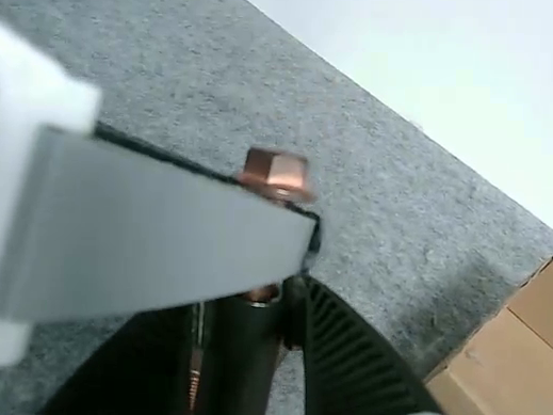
Input: How far is point (369, 365) from me, looking through this camera?
Output: 92 millimeters
Input: what is distance of point (251, 15) to the camera
Output: 522 millimeters
Input: Give the 3D distance separating point (442, 367) and point (369, 365).
Output: 148 millimeters
